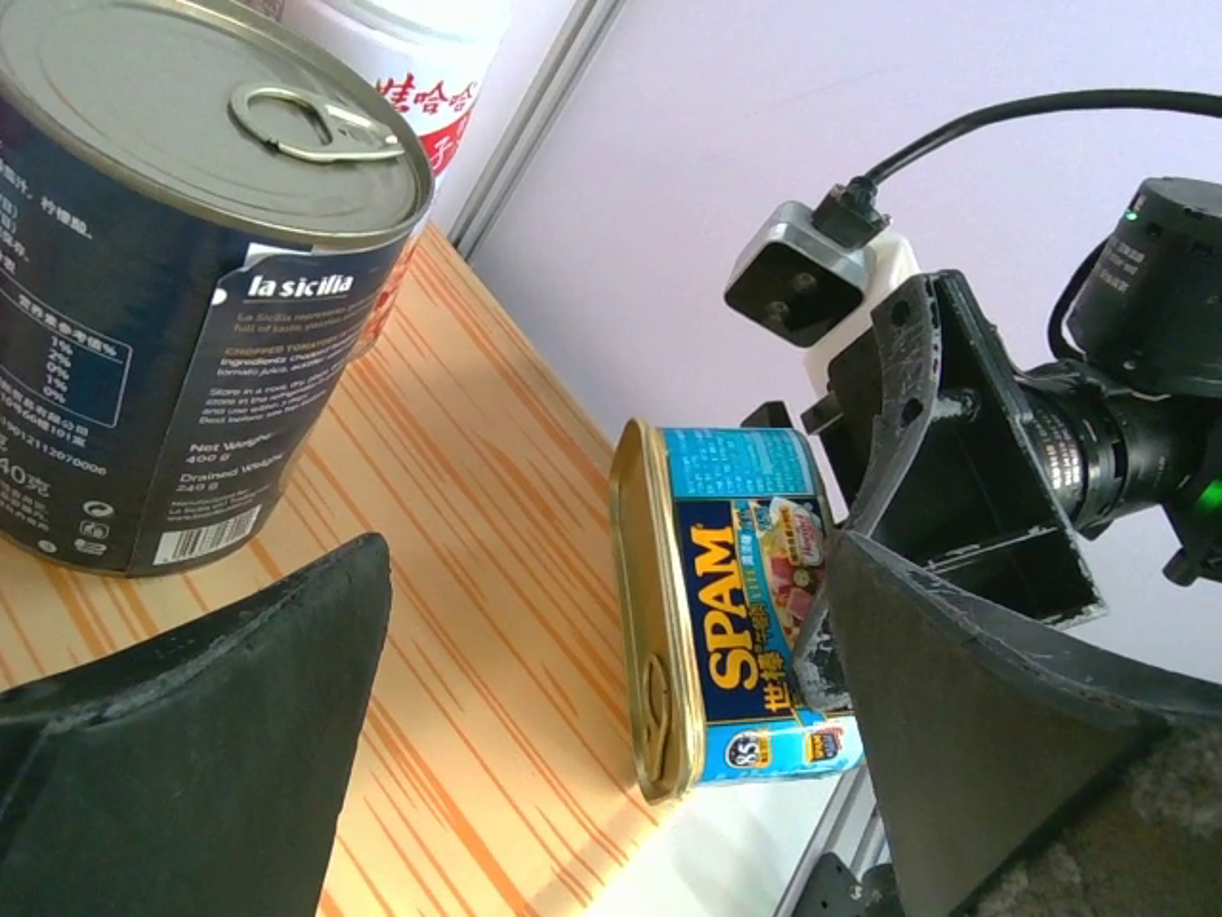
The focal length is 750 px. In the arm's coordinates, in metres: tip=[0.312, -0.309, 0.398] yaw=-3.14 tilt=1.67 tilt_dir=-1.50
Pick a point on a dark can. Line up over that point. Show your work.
Dark can: at (172, 306)
Going straight down, the gripper lands at: (449, 709)
Offset right in the image: about -0.087 m
Offset up in the image: about 0.010 m
Image right, in the arm's axes = (cos(yaw), sin(yaw)) = (cos(-3.14), sin(-3.14)) = (-1.000, -0.002)
Image up, in the arm's axes = (-sin(yaw), cos(yaw)) = (0.002, -1.000)
Move = offset right * image right + offset up * image up = -0.087 * (-1.000, -0.002) + 0.010 * (0.002, -1.000) = (0.087, -0.010) m
New position = tip + move = (0.312, -0.309) + (0.087, -0.010) = (0.399, -0.319) m
Length of the move = sqrt(0.087^2 + (-0.010)^2) = 0.088 m
Lined up to begin with (within 0.02 m)? 0.088 >= 0.02, so no
